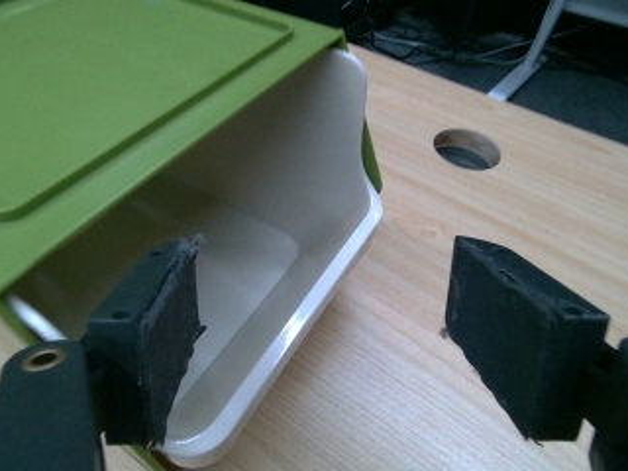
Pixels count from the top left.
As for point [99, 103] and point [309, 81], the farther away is point [309, 81].
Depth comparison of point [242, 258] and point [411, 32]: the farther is point [411, 32].
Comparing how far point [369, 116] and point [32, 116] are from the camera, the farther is point [369, 116].
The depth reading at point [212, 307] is 8.7 inches.
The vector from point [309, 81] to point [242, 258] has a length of 4.1 inches.
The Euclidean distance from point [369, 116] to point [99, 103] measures 9.9 inches.
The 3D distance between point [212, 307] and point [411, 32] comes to 77.3 inches.
